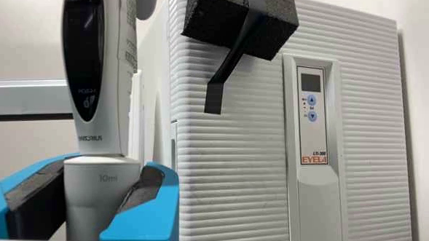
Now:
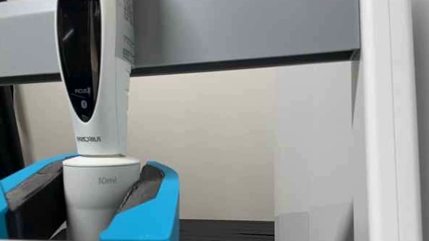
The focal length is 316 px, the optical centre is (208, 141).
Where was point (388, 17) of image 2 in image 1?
[133, 101]
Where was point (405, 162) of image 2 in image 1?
[136, 148]
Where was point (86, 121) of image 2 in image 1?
moved
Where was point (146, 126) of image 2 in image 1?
hidden
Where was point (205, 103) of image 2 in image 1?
hidden
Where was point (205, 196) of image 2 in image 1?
out of view
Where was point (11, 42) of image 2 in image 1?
out of view
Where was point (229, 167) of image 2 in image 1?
hidden
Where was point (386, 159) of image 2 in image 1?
[130, 148]
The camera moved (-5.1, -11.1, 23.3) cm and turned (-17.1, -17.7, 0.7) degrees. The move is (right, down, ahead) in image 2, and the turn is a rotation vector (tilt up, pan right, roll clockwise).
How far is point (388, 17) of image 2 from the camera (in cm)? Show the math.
Same point in image 1: (133, 101)
Lens distortion: small
Corrected for the turn = (133, 101) rotated by (17.1, 17.7, -0.7) degrees = (230, 0)
Parallax in x = 230 - 388 = -158 px
Pixels from centre = 230 - 208 = 22 px
Depth = (focal length * move right - pixels from centre * move ahead) / parallax = (316 * (-5.1) - 22 * 23.3) / (-158) = (-1611.6 - 512.6) / (-158) = -2124.2 / (-158) = 13.4 cm
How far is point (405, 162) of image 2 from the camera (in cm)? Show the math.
Same point in image 1: (136, 148)
Lens distortion: small
Corrected for the turn = (136, 148) rotated by (17.1, 17.7, -0.7) degrees = (234, 52)
Parallax in x = 234 - 405 = -171 px
Pixels from centre = 234 - 208 = 26 px
Depth = (focal length * move right - pixels from centre * move ahead) / parallax = (316 * (-5.1) - 26 * 23.3) / (-171) = (-1611.6 - 605.8) / (-171) = -2217.4 / (-171) = 13.0 cm
